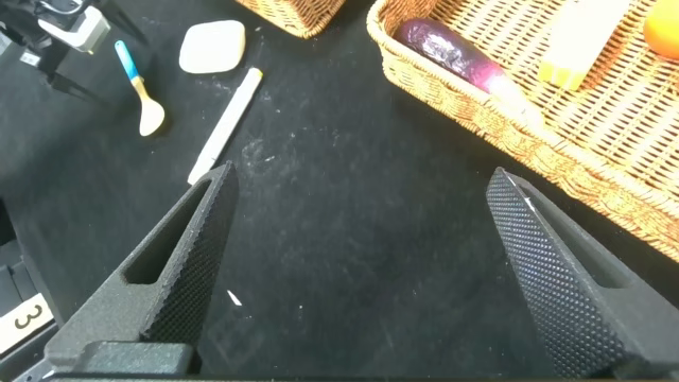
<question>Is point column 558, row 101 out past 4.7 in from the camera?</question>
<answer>Yes.</answer>
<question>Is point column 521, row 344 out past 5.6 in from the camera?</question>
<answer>Yes.</answer>
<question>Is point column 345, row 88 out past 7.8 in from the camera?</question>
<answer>Yes.</answer>
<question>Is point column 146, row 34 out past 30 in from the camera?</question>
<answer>No.</answer>
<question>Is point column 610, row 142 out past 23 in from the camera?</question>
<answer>No.</answer>
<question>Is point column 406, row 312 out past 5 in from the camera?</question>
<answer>Yes.</answer>
